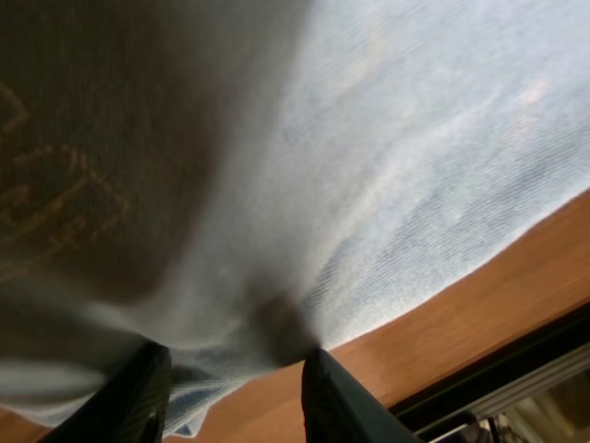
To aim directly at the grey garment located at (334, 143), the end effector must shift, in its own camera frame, up.
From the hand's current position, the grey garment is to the right.
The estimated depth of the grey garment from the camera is 82 millimeters.
